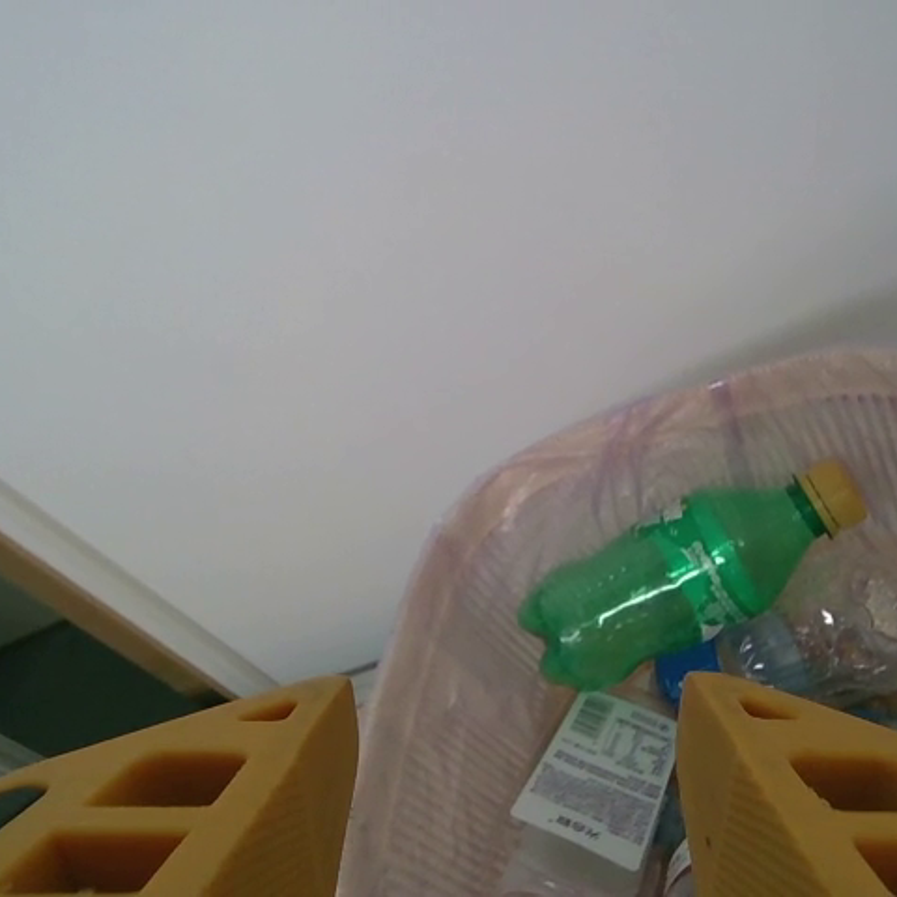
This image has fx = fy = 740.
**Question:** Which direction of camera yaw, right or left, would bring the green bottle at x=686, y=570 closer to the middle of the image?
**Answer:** Right.

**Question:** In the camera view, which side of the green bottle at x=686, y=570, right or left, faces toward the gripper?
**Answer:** Left.

